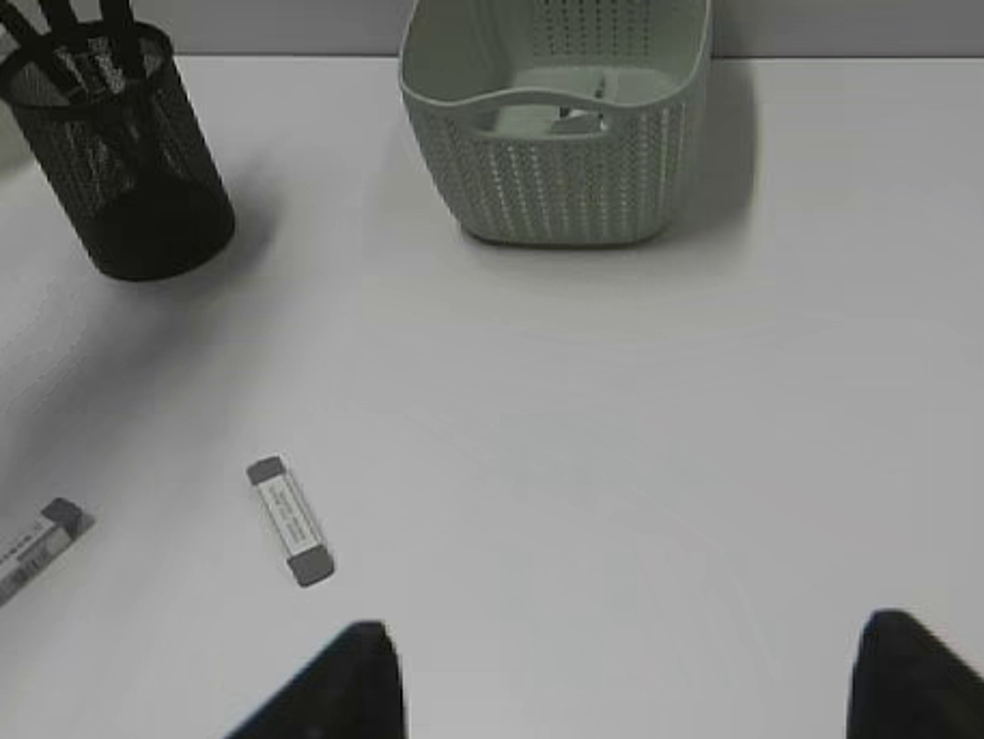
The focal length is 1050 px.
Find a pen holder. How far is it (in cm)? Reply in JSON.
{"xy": [117, 145], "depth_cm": 48.9}
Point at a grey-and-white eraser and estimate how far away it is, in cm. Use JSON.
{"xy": [304, 548], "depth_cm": 42.4}
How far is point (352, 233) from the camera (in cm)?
56.6
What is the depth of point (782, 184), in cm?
57.7
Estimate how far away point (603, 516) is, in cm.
44.0
